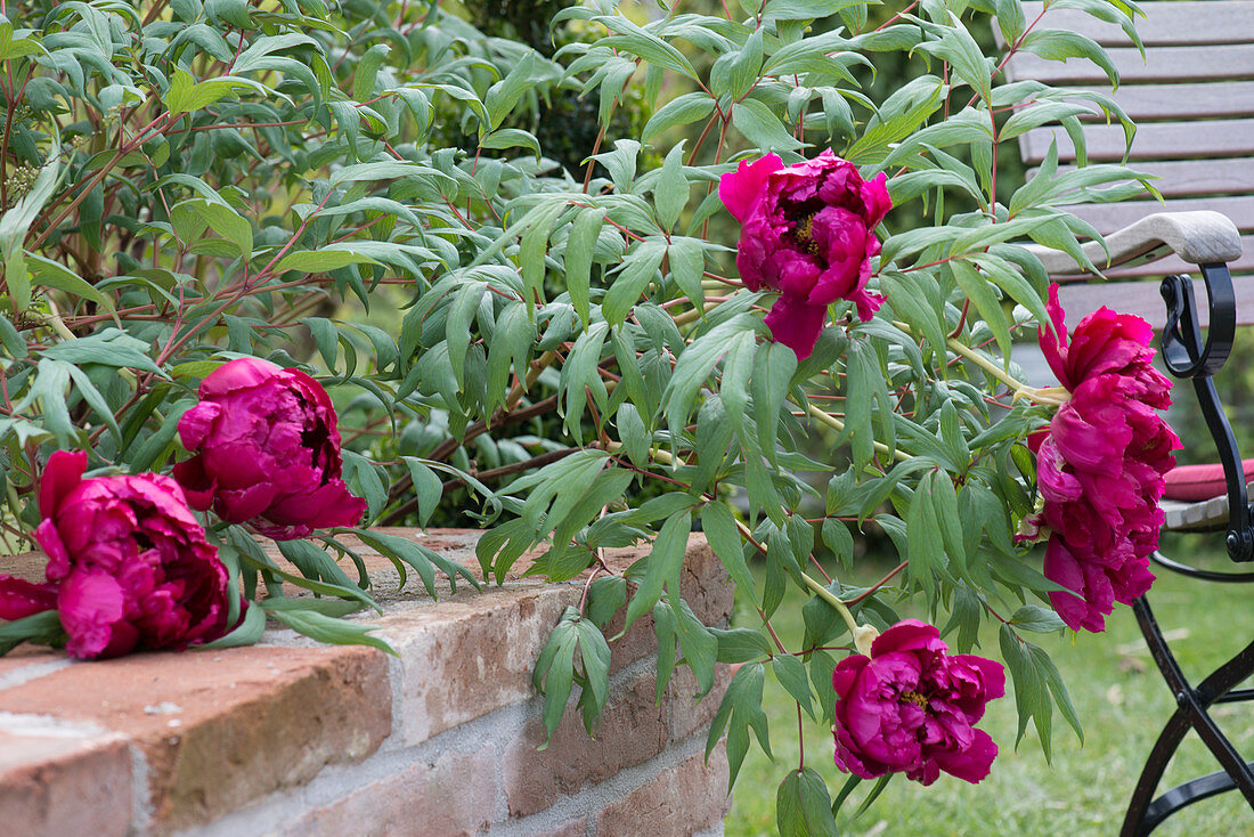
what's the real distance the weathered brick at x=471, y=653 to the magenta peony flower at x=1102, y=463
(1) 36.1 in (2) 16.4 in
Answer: 2
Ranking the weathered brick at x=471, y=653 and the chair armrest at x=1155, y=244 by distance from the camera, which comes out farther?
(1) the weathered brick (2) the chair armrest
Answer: 2
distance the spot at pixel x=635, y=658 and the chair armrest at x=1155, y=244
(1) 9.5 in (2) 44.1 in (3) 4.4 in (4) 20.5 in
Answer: 4
